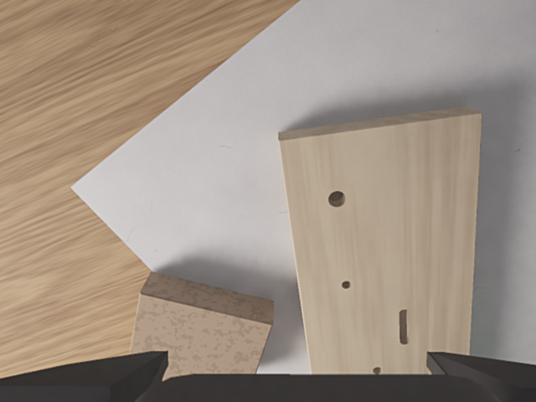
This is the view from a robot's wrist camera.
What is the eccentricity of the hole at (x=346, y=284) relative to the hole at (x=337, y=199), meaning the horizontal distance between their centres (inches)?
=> 1.8
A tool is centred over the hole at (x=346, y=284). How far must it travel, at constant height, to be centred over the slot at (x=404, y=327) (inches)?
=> 1.6
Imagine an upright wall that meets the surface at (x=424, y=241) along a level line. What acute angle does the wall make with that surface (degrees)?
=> 90
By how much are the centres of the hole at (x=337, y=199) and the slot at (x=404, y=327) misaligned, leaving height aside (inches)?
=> 3.2
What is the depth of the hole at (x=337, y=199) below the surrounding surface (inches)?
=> 0.3
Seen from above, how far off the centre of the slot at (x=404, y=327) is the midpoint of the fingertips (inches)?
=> 2.8
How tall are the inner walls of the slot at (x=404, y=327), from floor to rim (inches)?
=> 0.2
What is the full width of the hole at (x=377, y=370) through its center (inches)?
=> 0.2
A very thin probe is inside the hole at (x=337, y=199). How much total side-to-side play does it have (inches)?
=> 0.3
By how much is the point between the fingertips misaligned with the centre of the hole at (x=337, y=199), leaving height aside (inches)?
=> 1.4
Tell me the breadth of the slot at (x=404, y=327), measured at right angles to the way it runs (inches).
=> 0.2
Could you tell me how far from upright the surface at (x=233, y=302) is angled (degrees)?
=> 0
